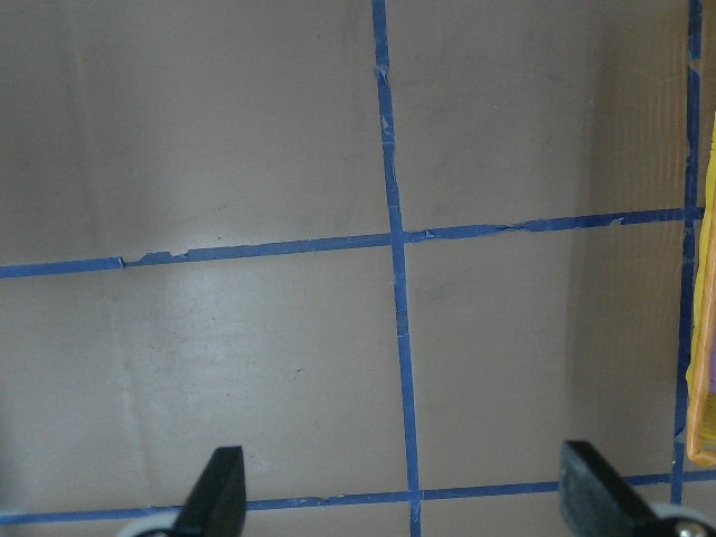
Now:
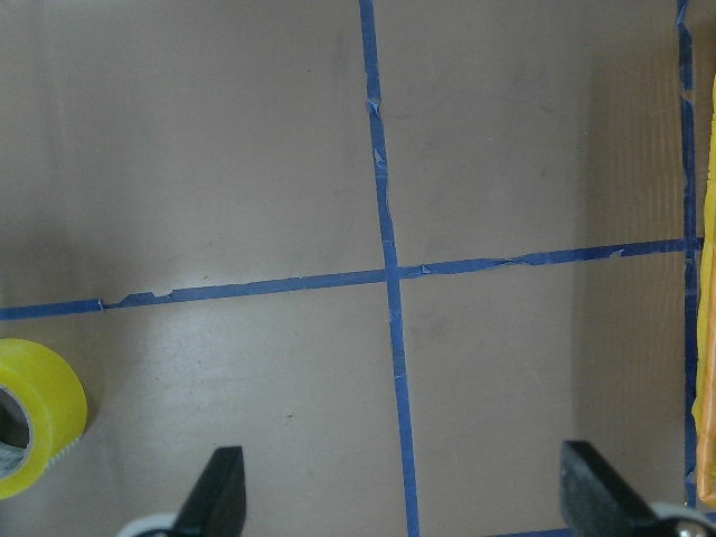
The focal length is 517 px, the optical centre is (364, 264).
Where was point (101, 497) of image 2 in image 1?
[123, 440]
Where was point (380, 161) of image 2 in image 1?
[388, 127]
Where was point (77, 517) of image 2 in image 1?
[102, 458]
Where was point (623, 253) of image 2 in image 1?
[623, 221]
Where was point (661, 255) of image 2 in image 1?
[661, 224]
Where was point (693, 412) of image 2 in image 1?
[686, 376]
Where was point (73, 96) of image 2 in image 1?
[91, 61]
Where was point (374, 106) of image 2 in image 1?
[382, 73]
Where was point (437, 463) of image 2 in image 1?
[437, 418]
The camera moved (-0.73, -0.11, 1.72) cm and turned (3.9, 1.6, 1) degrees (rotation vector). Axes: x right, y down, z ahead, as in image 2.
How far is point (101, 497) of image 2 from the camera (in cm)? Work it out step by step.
Match in image 1: (123, 440)
Lens distortion: small
Corrected for the turn = (123, 440) rotated by (-3.9, -1.6, -1) degrees = (102, 488)
Shift in y = 488 − 497 = -9 px, too small to triangulate
Estimated depth ≈ 43.3 cm
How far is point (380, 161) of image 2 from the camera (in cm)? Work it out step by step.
Match in image 1: (388, 127)
Lens distortion: small
Corrected for the turn = (388, 127) rotated by (-3.9, -1.6, -1) degrees = (371, 164)
Shift in x = 371 − 380 = -9 px, too small to triangulate
Estimated depth ≈ 39.6 cm
